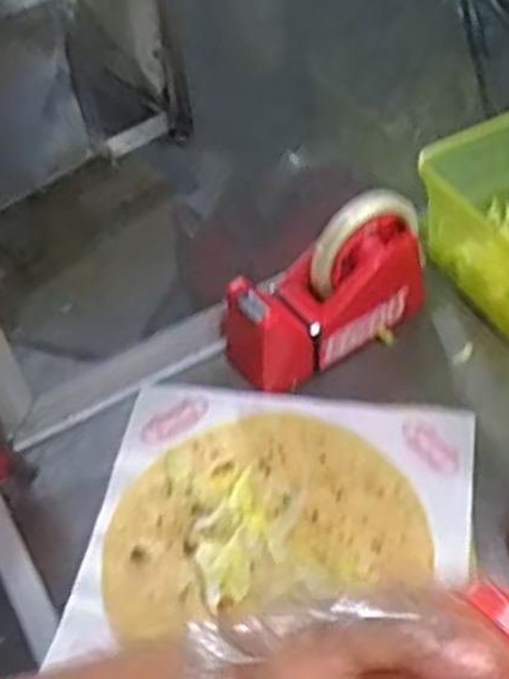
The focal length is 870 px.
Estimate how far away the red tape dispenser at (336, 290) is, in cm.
65.4
